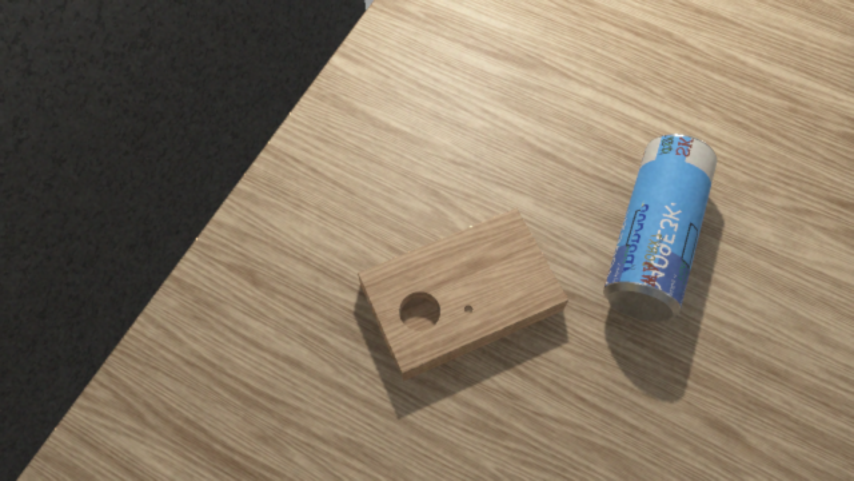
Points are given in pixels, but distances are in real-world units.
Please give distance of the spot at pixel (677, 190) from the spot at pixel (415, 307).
203 mm.
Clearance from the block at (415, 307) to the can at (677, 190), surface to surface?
26 mm.
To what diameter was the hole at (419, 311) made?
29 mm.
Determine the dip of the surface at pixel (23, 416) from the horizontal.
90°.
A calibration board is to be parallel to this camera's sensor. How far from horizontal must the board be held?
25°.
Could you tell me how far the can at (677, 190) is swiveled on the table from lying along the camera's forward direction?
21°.
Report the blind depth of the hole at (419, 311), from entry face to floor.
13 mm.
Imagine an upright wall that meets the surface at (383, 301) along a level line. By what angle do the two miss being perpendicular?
0°.
